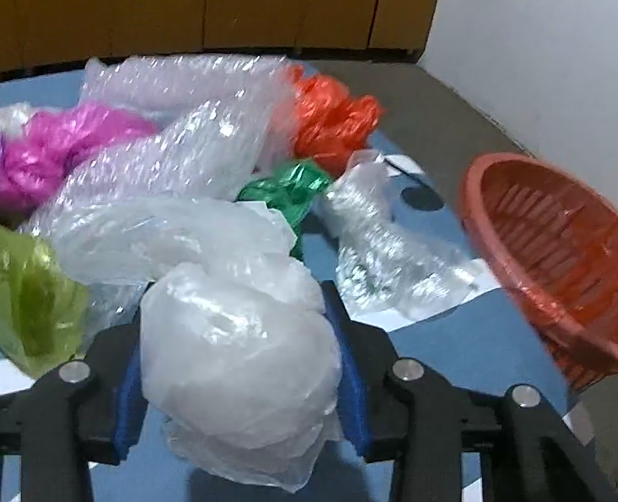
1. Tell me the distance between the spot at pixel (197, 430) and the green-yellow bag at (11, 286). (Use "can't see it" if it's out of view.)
approximately 12.3 centimetres
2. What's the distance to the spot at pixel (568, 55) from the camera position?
approximately 119.9 centimetres
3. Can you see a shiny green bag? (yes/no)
yes
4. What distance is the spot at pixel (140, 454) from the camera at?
approximately 16.0 centimetres
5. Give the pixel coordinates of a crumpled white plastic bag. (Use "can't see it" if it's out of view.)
(238, 353)
